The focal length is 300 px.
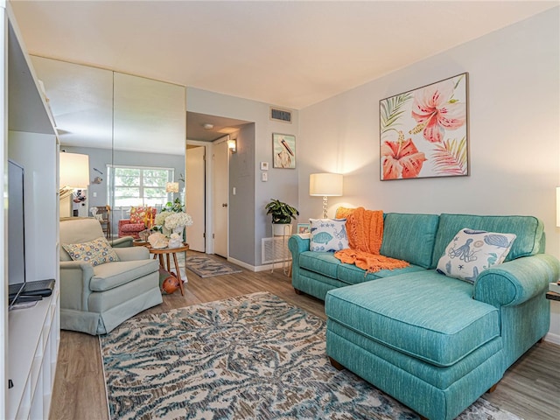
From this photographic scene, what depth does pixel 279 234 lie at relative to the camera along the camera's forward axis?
13.5 feet

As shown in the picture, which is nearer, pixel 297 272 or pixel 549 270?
pixel 549 270

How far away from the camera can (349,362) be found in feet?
5.59

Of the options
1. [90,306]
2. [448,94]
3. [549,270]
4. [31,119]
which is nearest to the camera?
[31,119]

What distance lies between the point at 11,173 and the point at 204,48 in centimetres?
198

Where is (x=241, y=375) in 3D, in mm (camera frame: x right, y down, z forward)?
(-228, 973, 1776)

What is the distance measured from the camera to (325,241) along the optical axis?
122 inches

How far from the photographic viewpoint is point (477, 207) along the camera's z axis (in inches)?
102

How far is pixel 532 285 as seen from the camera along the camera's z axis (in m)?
1.63

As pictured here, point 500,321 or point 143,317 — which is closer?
point 500,321

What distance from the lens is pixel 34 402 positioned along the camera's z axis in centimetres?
113

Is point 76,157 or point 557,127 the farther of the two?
point 76,157

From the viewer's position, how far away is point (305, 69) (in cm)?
319

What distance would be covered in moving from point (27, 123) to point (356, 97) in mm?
3215

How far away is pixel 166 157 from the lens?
11.9ft

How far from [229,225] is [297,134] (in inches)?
72.1

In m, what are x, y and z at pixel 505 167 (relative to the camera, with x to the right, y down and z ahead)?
(1.80, -0.34, 2.42)

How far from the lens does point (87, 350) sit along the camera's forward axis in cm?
206

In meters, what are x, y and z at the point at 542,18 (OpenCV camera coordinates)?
(1.92, -1.39, 2.21)

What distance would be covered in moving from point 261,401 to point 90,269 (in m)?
1.63

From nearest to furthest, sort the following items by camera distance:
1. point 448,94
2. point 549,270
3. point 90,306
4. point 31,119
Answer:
1. point 31,119
2. point 549,270
3. point 90,306
4. point 448,94

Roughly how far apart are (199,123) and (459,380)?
160 inches

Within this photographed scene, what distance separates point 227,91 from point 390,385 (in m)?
3.58
